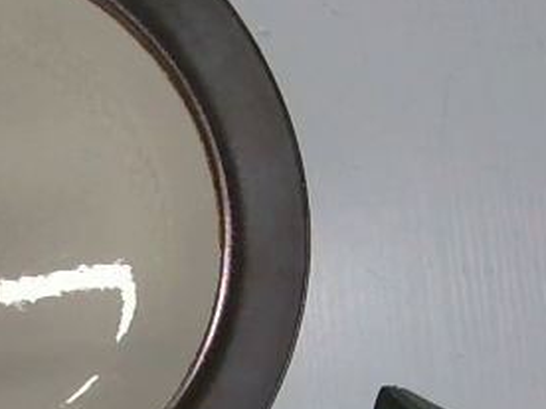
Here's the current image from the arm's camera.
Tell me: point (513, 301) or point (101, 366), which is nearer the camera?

Point (101, 366)

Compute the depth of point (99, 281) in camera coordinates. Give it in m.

Approx. 0.249 metres

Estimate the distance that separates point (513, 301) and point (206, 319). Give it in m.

Approx. 0.138 metres

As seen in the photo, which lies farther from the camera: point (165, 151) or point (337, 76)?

Point (337, 76)

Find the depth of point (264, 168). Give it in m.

Approx. 0.252 metres

